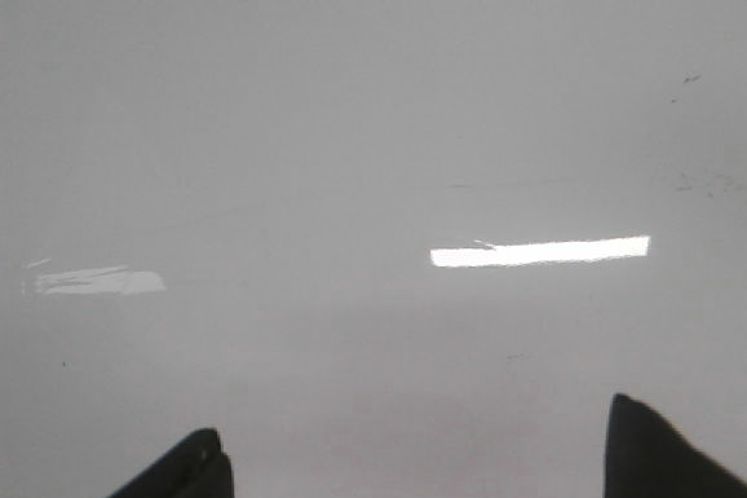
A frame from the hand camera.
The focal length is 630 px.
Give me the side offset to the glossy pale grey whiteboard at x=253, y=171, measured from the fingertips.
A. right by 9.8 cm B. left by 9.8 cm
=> B
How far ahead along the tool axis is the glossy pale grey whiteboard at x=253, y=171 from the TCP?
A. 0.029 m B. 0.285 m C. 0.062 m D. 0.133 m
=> B
